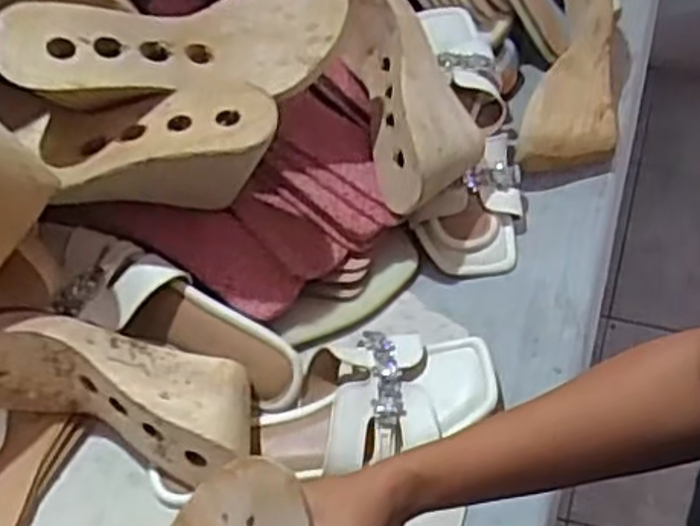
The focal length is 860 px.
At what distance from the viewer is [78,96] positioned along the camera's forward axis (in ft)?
1.957

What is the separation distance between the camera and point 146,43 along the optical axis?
0.614m

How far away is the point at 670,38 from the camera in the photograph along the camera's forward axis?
1.528m

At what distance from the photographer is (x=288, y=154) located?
68.0cm

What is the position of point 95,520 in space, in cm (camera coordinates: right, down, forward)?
(-17.0, 17.5, 60.2)

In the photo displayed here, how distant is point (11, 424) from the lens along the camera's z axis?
2.131 ft

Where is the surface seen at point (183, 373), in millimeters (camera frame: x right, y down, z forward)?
(-111, 76, 605)

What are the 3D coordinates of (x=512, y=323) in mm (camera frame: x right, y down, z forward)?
(127, 47, 663)

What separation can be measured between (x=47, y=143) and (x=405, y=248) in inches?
10.48

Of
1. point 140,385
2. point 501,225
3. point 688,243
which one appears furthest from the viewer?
point 688,243

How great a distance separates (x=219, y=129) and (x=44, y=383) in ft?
0.713

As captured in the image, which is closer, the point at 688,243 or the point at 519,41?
the point at 519,41

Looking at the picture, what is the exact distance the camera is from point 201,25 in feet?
2.081

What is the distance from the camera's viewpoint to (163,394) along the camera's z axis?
22.93 inches

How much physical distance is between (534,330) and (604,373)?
19.2 cm

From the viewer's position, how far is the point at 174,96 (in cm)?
60.9

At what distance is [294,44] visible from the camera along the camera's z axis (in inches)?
25.19

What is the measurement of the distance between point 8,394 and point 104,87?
0.226 meters

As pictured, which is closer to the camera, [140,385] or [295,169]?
[140,385]

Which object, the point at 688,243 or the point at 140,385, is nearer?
the point at 140,385

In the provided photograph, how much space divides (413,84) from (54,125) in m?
0.252

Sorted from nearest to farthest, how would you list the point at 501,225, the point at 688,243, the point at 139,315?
the point at 139,315 < the point at 501,225 < the point at 688,243

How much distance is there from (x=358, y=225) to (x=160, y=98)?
0.168 metres
